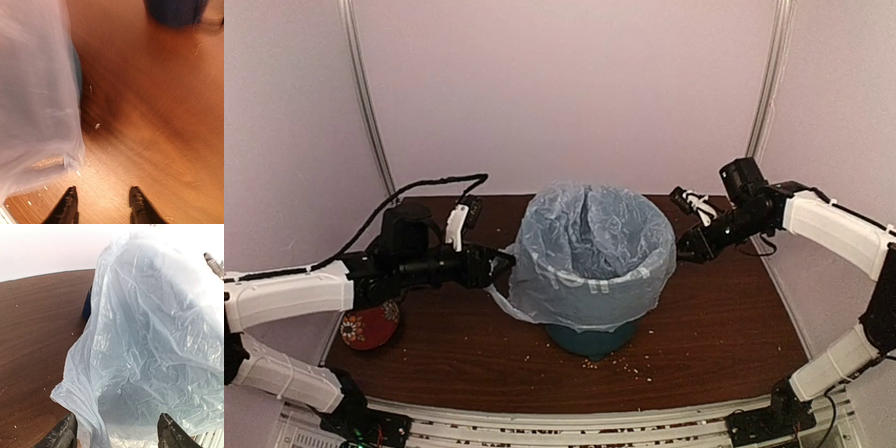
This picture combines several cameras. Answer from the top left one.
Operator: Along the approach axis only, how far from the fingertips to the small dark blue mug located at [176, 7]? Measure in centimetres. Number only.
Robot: 10.3
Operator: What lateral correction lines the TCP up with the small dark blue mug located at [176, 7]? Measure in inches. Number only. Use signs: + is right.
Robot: 3.0
